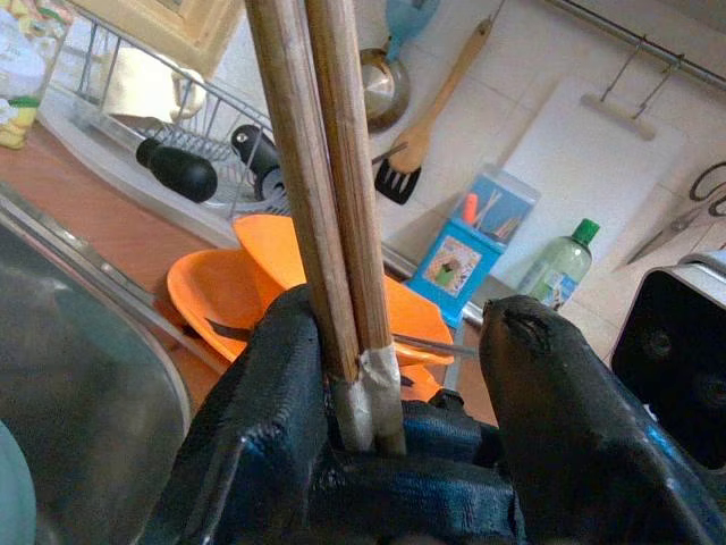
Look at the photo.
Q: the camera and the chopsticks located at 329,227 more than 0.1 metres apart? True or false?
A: False.
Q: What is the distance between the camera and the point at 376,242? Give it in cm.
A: 7.8 centimetres.
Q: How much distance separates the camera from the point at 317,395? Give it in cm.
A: 8.0 centimetres.
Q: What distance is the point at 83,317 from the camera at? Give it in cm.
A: 26.4 centimetres.
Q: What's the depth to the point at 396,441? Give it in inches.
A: 4.0 inches.
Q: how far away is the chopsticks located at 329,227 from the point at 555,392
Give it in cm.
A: 4.4 centimetres.
